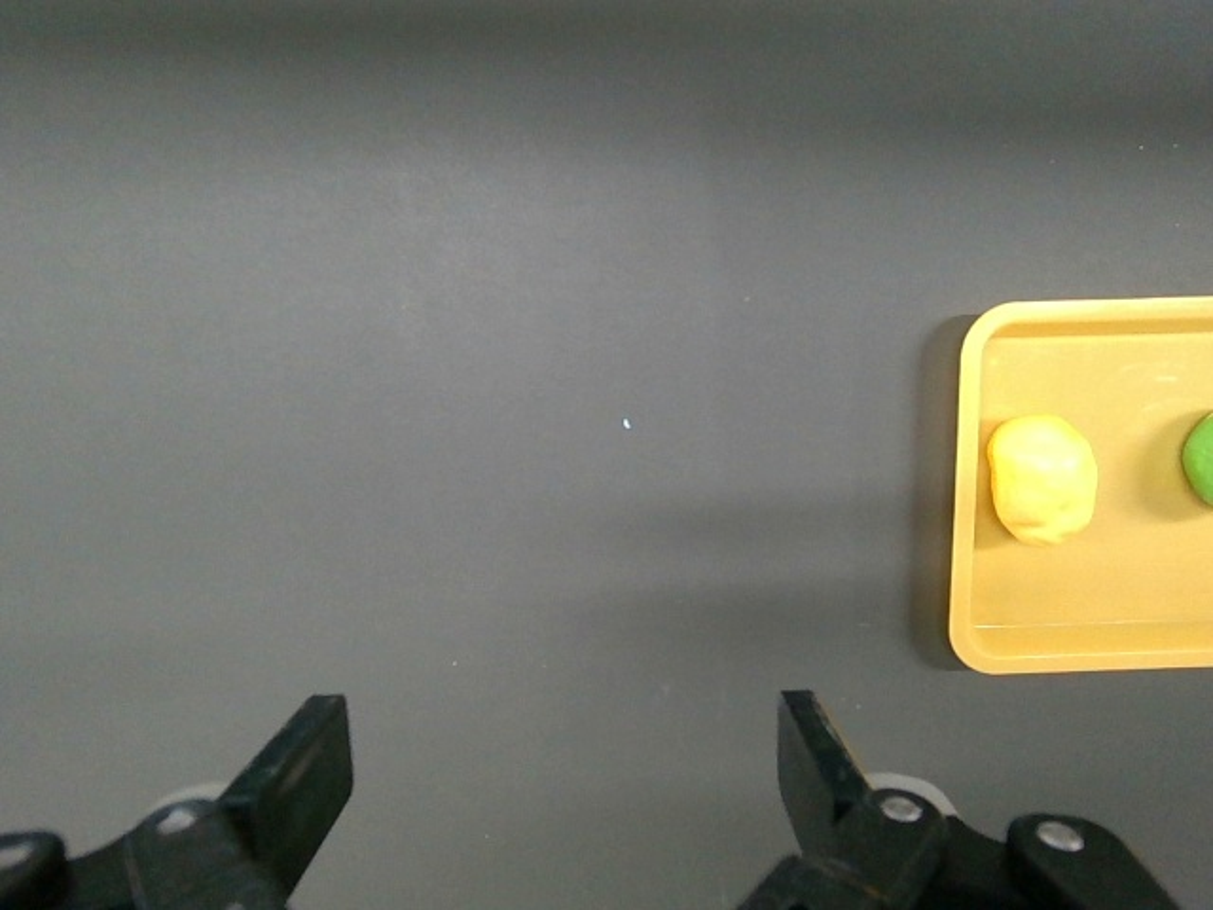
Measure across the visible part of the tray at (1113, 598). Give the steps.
Real span ≈ 26.5 cm
Edge pixels: (1081, 302), (1081, 670)
Span in pixels = 670 - 302 = 368 px
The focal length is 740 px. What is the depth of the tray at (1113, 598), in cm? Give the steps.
Distance = focal length · real span / span in pixels = 740 · 26.5 / 368 = 53.3 cm
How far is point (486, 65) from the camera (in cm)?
49.0
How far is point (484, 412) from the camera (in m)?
0.523
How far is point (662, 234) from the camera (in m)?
0.507
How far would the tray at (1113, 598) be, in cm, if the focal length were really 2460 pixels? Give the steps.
Distance = focal length · real span / span in pixels = 2460 · 26.5 / 368 = 177.1 cm
